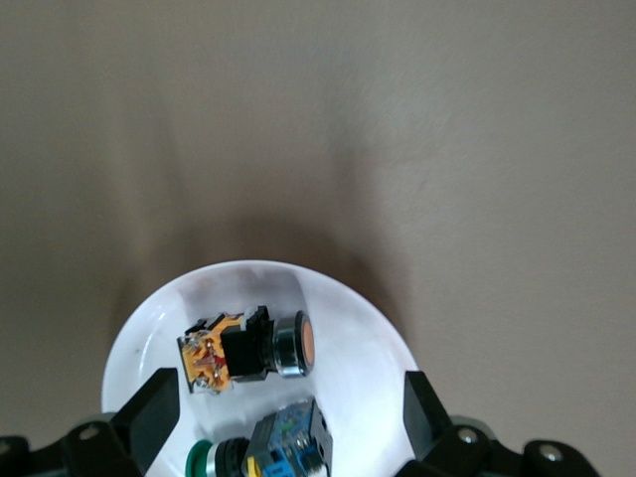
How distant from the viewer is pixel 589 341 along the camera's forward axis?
218mm

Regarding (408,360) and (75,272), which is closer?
(408,360)

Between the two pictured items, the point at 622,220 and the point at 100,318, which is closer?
the point at 622,220

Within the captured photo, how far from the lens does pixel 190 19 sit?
0.202 m

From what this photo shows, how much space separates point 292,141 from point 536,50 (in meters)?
0.133

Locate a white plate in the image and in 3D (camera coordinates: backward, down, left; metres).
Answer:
[368,348], at (-0.220, 0.062, -0.027)

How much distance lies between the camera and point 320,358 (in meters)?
0.225

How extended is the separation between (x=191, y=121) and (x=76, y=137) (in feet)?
0.225

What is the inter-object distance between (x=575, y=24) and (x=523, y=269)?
0.419ft

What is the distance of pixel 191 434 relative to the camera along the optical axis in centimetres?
23.7

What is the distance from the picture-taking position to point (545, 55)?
194 mm

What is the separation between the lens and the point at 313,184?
0.213 m

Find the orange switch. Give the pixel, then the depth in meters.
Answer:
(249, 351), 0.197 meters

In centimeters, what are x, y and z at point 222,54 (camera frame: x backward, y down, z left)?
(-20.4, -9.9, 5.3)

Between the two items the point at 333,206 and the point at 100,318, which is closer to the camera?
the point at 333,206

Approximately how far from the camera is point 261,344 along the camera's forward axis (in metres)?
0.199

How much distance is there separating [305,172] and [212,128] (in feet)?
0.187

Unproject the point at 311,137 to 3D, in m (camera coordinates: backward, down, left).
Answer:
(-0.209, -0.056, 0.005)

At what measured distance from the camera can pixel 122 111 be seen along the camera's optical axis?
8.37 inches
